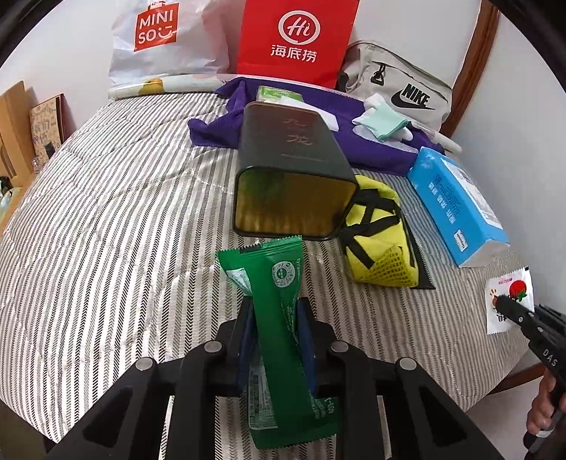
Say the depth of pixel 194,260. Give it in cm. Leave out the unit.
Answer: 14.7
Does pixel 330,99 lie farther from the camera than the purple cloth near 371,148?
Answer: yes
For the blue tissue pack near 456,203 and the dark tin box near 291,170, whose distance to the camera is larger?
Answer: blue tissue pack
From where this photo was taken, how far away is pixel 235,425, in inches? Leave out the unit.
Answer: 3.5
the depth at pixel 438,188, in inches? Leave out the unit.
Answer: 9.1
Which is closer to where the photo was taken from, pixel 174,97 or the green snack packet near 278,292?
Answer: green snack packet near 278,292
